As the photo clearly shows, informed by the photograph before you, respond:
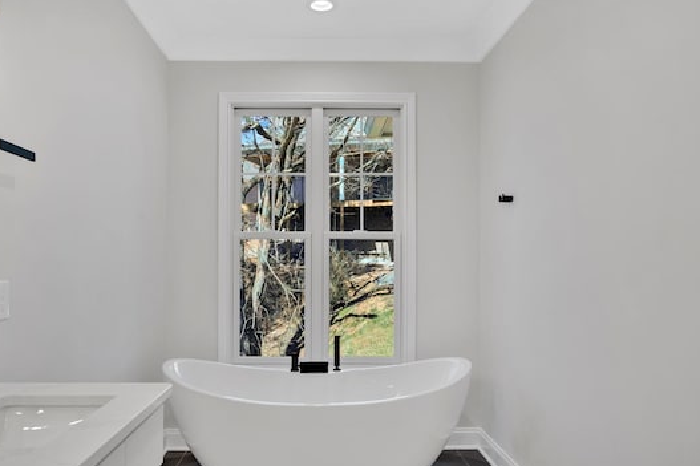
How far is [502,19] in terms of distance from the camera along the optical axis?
9.89 feet

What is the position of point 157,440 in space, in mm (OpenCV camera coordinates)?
(-536, 576, 1429)

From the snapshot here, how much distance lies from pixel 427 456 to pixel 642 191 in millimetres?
1567

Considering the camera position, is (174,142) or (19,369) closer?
(19,369)

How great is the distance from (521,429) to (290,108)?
238 cm

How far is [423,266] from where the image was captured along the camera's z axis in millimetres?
3441

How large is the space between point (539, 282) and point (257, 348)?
1.85m

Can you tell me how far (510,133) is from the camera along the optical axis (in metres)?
2.95

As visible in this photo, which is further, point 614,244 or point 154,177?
point 154,177

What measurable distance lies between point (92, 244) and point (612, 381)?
2.12 m

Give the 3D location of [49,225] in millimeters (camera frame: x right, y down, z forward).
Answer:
(-1100, -29, 1883)

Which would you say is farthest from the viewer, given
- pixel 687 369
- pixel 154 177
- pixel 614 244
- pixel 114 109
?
pixel 154 177

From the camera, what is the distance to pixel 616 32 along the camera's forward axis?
1.97 m

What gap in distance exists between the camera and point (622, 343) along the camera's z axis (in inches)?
73.8

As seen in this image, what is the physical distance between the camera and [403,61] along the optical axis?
3477 millimetres

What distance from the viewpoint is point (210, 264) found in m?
3.35

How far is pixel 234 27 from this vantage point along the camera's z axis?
3262 mm

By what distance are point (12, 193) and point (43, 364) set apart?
0.63m

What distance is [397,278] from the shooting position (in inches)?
138

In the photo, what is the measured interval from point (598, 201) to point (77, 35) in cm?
214

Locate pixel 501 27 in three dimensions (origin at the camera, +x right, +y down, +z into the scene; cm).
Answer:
(85, -115, 305)

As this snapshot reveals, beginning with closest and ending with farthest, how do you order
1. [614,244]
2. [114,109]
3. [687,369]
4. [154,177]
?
[687,369] → [614,244] → [114,109] → [154,177]
